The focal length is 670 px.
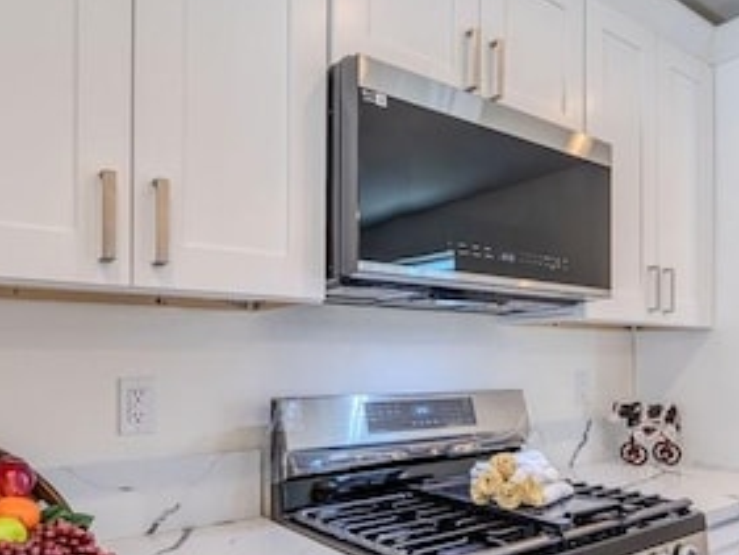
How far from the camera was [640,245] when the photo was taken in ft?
6.54

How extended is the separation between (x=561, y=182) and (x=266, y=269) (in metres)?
0.80

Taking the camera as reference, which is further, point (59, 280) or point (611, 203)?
point (611, 203)

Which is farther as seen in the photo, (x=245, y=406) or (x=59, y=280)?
(x=245, y=406)

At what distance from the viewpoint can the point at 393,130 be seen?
142cm

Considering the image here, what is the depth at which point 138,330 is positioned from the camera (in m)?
1.52

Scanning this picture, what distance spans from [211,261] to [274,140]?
273 millimetres

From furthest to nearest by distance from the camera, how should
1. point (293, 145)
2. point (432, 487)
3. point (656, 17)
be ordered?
point (656, 17), point (432, 487), point (293, 145)

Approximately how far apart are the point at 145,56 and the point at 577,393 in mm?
1664

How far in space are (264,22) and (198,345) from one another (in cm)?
68

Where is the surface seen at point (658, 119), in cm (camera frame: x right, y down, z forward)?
(93, -50, 209)

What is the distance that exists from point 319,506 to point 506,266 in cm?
70

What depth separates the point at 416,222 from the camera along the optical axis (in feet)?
4.70

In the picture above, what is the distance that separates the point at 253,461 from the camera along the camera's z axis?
1.59 metres

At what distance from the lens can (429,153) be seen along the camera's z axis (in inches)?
57.8

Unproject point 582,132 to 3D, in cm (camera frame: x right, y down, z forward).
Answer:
(59, -39, 183)

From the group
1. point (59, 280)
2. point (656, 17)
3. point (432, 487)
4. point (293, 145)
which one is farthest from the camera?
point (656, 17)

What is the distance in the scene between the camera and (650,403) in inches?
92.2

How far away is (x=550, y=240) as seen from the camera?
5.40ft

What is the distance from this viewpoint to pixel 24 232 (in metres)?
1.16

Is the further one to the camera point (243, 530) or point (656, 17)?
point (656, 17)

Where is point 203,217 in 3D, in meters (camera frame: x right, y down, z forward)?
(-0.28, -0.10, 1.30)

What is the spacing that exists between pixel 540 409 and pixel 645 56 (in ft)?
3.79
